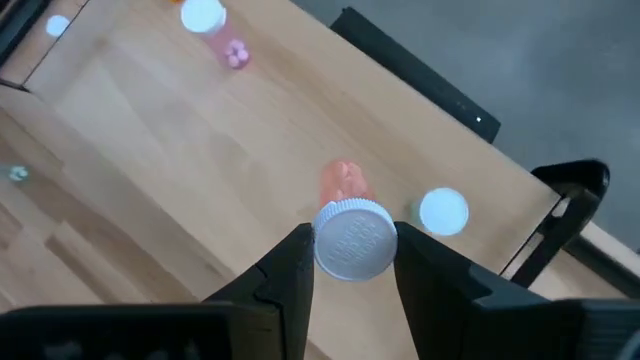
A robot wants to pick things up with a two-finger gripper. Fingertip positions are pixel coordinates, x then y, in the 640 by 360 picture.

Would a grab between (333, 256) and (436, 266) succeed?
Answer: No

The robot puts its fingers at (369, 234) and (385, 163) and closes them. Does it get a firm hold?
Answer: No

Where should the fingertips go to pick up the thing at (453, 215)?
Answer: [[425, 246], [438, 172]]

